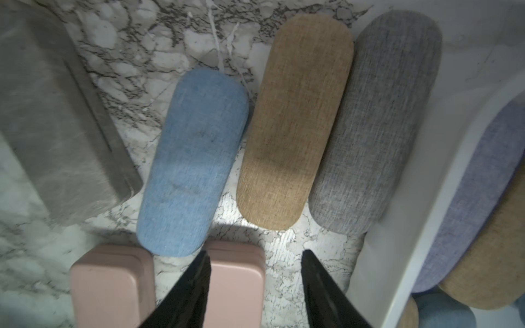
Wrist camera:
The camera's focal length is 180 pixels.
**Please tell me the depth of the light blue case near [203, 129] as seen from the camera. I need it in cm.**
14.2 cm

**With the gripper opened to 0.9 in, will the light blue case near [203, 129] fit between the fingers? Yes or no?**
No

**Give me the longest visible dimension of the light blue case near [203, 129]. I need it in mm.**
152 mm

